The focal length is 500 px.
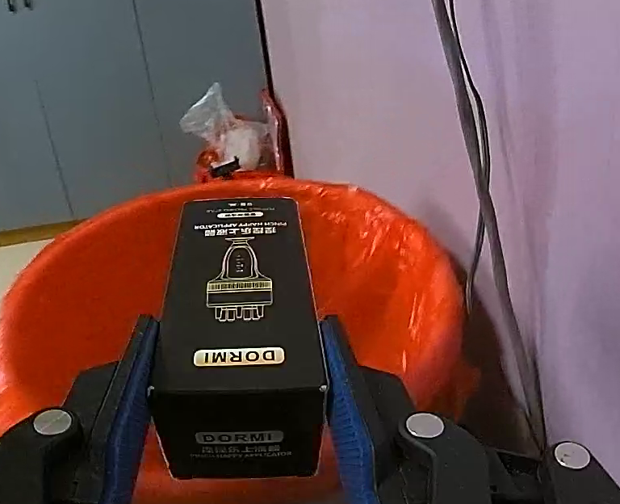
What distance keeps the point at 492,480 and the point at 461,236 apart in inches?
9.25

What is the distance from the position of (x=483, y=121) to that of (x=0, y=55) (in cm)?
173.4

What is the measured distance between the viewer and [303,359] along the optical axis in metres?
0.107

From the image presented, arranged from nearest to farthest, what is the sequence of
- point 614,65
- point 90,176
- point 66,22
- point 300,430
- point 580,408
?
1. point 300,430
2. point 614,65
3. point 580,408
4. point 66,22
5. point 90,176

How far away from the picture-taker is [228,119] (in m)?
1.537

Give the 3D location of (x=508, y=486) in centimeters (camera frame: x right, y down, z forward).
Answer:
(3.6, 4.1, 7.6)

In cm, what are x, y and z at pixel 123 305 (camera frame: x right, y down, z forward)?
(-13.2, 4.0, 33.6)

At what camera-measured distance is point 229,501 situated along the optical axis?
0.168 metres

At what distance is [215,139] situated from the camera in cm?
156.9

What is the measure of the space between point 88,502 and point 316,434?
0.059m

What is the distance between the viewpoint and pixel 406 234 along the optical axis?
299 millimetres

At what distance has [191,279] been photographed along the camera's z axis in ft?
0.424

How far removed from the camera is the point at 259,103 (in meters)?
1.666

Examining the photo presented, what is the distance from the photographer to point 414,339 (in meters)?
0.242

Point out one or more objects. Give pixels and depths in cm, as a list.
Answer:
- black box [240, 313]: 11.9 cm

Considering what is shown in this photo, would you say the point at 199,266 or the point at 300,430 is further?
the point at 199,266

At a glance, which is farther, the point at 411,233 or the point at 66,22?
the point at 66,22

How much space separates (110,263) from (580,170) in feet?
0.971
